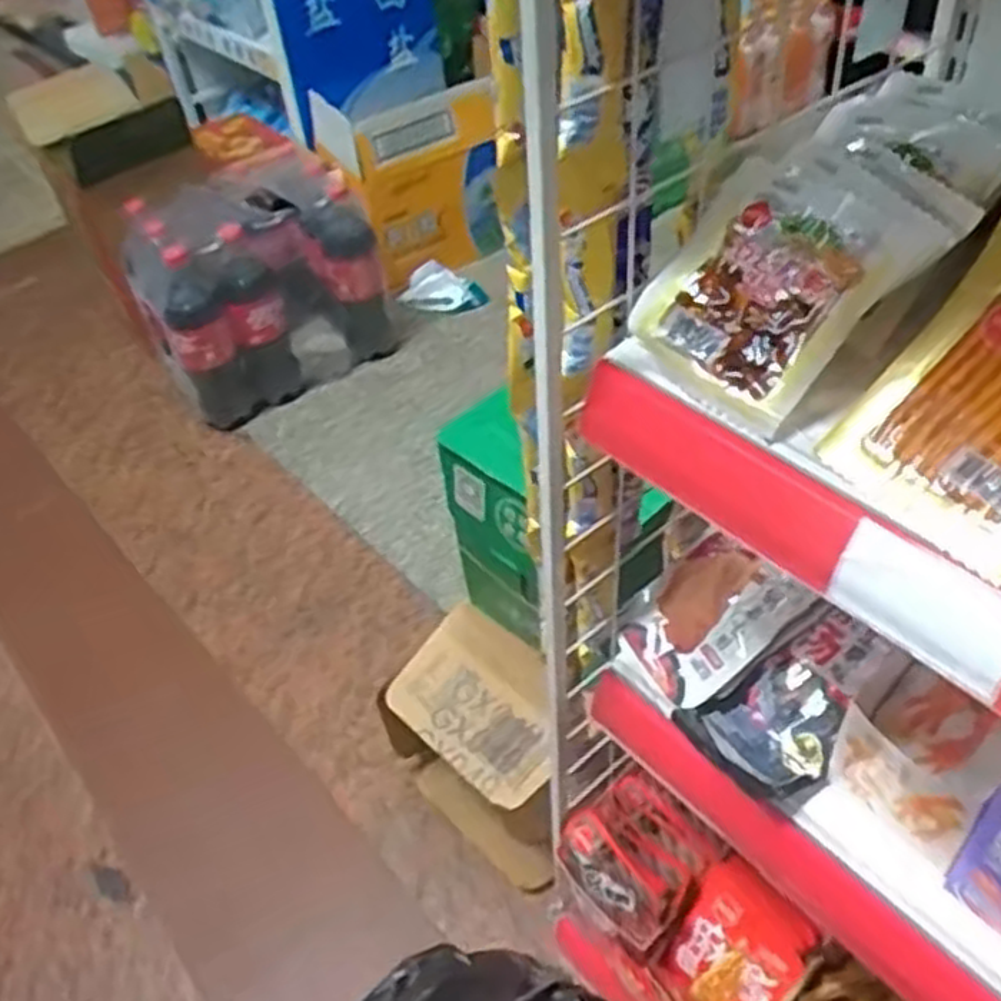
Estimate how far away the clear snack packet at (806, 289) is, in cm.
44.1
